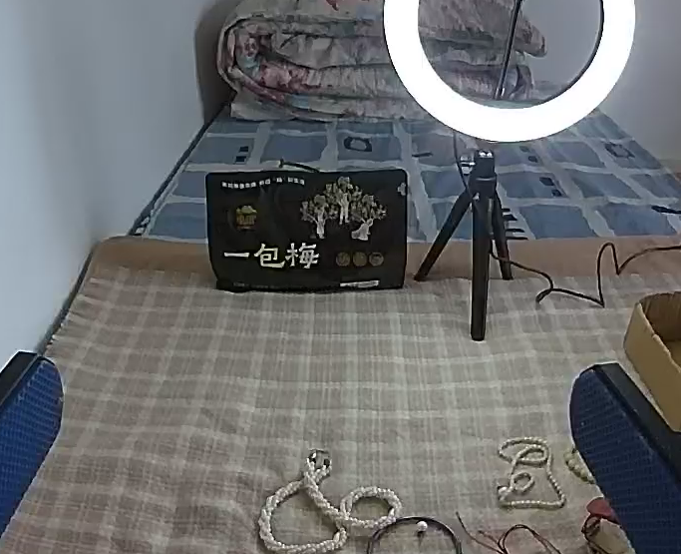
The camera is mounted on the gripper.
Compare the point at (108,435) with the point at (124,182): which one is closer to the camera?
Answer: point at (108,435)
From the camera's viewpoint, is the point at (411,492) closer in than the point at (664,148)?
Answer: yes
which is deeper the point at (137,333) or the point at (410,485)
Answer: point at (137,333)
